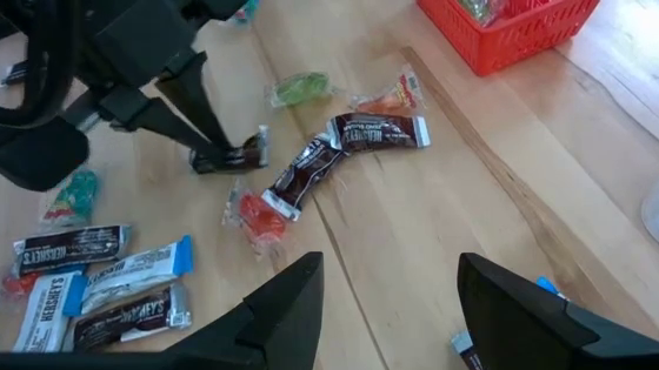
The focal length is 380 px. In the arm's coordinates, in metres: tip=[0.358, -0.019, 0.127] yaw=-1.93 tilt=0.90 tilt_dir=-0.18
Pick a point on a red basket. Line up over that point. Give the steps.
Red basket: at (525, 34)
Spot straight below the gripper: (433, 352)
Offset right in the picture: about 0.085 m
Offset up in the picture: about 0.207 m
Picture right, in the arm's axes = (cos(yaw), sin(yaw)) = (cos(-1.93), sin(-1.93)) = (-0.352, -0.936)
Picture up, in the arm's axes = (-sin(yaw), cos(yaw)) = (0.936, -0.352)
Move = offset right * picture right + offset up * picture up = 0.085 * (-0.352, -0.936) + 0.207 * (0.936, -0.352) = (0.164, -0.152) m
New position = tip + move = (0.358, -0.019) + (0.164, -0.152) = (0.522, -0.171) m
Length of the move = sqrt(0.164^2 + (-0.152)^2) = 0.224 m
Lined up before the move (within 0.02 m)? 0.224 >= 0.02, so no
